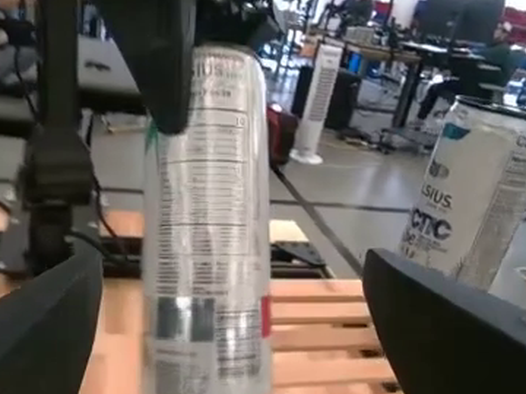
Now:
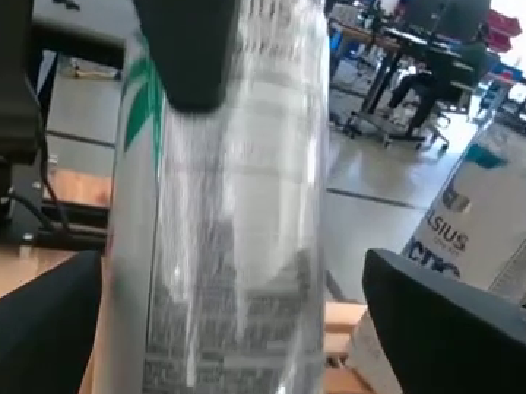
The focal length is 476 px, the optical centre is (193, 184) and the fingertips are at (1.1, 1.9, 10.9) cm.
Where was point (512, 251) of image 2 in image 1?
[487, 203]
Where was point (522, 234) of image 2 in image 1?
[492, 187]
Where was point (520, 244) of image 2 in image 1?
[492, 196]
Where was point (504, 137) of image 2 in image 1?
[465, 113]
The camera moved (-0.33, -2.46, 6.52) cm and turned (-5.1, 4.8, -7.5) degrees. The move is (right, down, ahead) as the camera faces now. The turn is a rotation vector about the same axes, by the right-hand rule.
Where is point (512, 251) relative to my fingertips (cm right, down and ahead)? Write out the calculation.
In image 1: (487, 203)
Lens distortion: small
Without the rotation = (487, 203) rotated by (5.1, -4.8, 7.5) degrees = (432, 195)
Disparity in x = 432 - 512 = -80 px
Pixels from centre = 432 - 193 = 239 px
Depth = (focal length * move right - pixels from centre * move ahead) / disparity = (476 * (-0.33) - 239 * 6.52) / (-80) = (-157.08 - 1558.28) / (-80) = -1715.36 / (-80) = 21.4 cm
Right of the camera ≈ 14.5 cm
Down from the camera ≈ 3.1 cm
From the fingertips = (right, down, depth) - fingertips = (14.5, 3.1, 21.4) - (1.1, 1.9, 10.9) = (13.4, 1.2, 10.5) cm
Between the fingers? no
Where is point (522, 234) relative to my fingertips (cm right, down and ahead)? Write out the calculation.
In image 1: (492, 187)
Lens distortion: small
Without the rotation = (492, 187) rotated by (5.1, -4.8, 7.5) degrees = (439, 180)
Disparity in x = 439 - 522 = -83 px
Pixels from centre = 439 - 193 = 246 px
Depth = (focal length * move right - pixels from centre * move ahead) / disparity = (476 * (-0.33) - 246 * 6.52) / (-83) = (-157.08 - 1603.92) / (-83) = -1761 / (-83) = 21.2 cm
Right of the camera = (x - centre x) * depth / focal length = (522 - 193) * 21.2 / 476 = 14.7 cm
Down from the camera = (y - centre y) * depth / focal length = (234 - 184) * 21.2 / 476 = 2.2 cm
From the fingertips = (right, down, depth) - fingertips = (14.7, 2.2, 21.2) - (1.1, 1.9, 10.9) = (13.6, 0.3, 10.3) cm
Between the fingers? no
